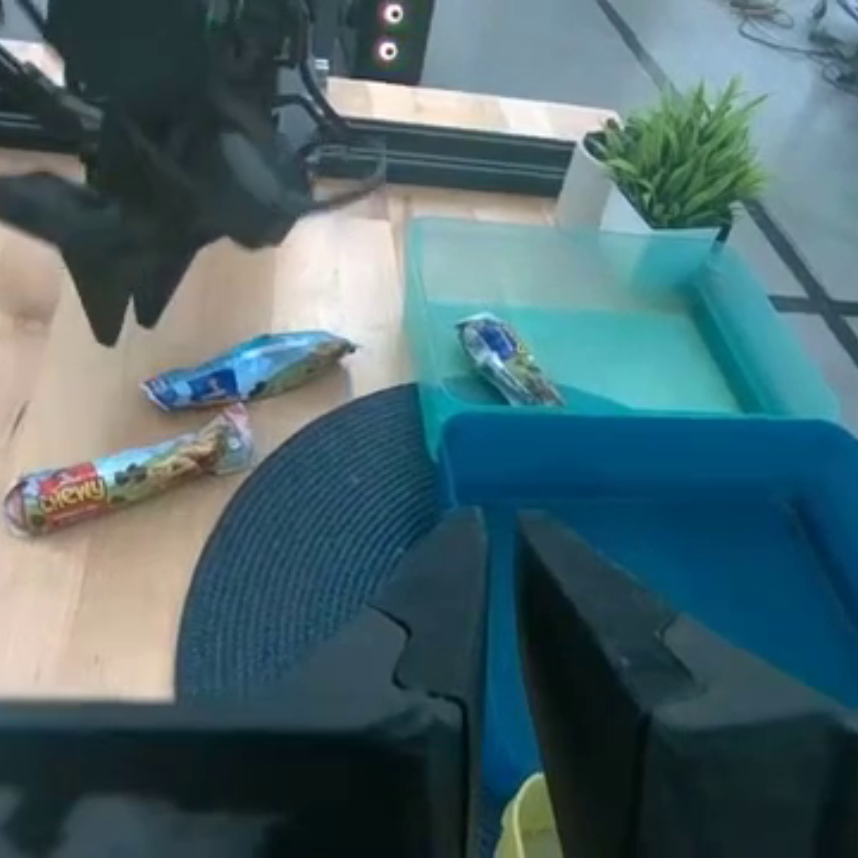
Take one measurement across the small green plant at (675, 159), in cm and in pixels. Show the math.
Actual size: about 10.8 cm
Opposite edges: (609, 169), (753, 148)
Size in the image = sqrt((753 - 609)^2 + (169 - 148)^2) = 146 px
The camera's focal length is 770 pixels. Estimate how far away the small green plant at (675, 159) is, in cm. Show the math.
Distance = focal length * actual size / size in the image = 770 * 10.8 / 146 = 57.0 cm
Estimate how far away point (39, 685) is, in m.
0.35
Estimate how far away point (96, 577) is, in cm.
39.5
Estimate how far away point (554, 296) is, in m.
0.62
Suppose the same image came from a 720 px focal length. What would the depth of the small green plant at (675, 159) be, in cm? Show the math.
Distance = focal length * actual size / size in the image = 720 * 10.8 / 146 = 53.3 cm
